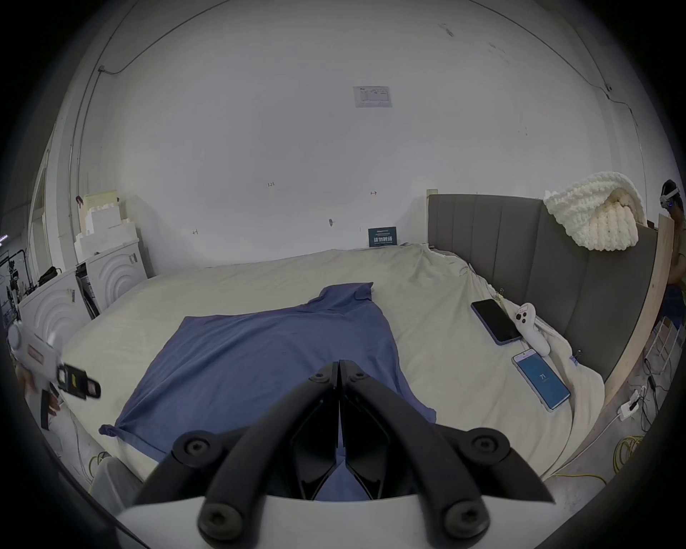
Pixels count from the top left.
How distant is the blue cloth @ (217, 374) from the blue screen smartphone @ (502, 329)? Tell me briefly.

It comes to 659 mm.

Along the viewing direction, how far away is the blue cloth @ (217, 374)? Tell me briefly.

I'd say 355 mm.

